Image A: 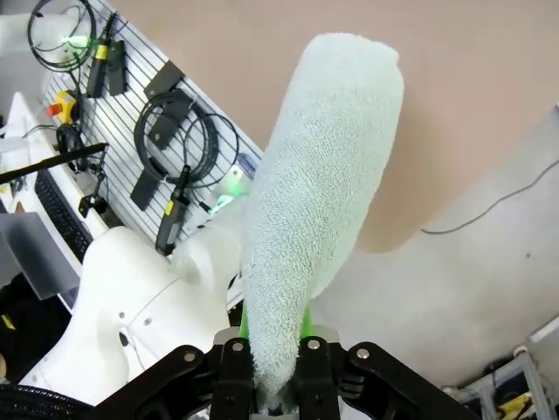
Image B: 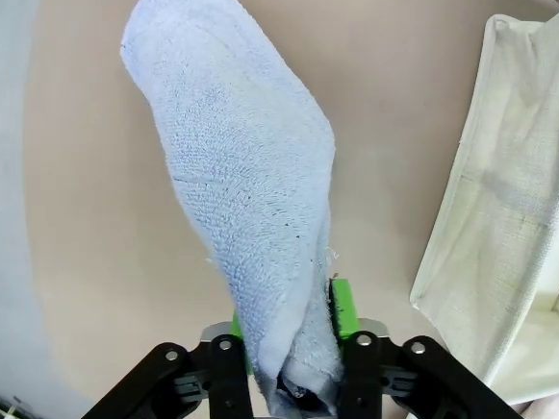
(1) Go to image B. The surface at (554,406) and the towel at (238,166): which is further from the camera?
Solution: the surface at (554,406)
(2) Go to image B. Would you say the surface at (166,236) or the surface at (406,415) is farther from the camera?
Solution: the surface at (406,415)
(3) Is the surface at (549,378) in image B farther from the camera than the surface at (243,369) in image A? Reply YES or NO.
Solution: YES
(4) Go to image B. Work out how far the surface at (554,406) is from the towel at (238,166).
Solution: 551 mm
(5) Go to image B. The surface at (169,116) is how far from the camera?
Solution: 141 mm
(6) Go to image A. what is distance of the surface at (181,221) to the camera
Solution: 763 mm
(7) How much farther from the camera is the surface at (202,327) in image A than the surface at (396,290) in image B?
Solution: 86 mm
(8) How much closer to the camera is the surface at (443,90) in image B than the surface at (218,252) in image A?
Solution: 261 mm
